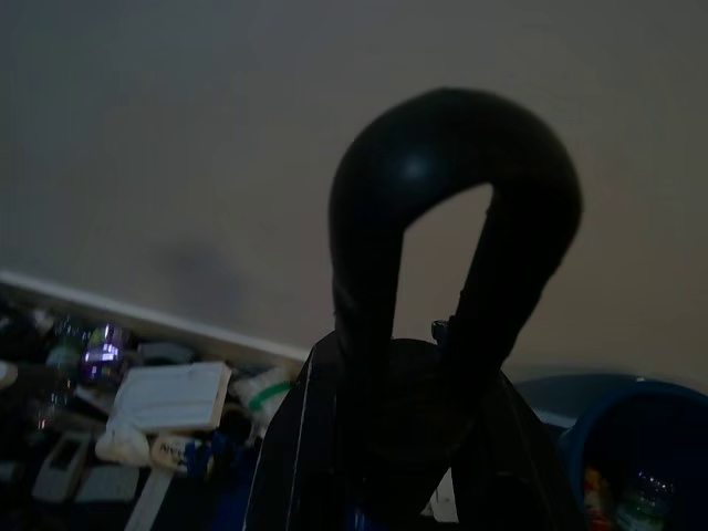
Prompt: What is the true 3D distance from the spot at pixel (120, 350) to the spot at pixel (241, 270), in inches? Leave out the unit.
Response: 10.6

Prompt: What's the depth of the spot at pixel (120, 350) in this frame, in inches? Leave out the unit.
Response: 25.7

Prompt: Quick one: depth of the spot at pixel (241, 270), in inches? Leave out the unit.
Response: 20.9

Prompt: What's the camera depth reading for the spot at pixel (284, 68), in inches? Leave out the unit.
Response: 12.9

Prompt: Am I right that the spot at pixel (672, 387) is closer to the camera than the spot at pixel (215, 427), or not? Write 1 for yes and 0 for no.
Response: 1

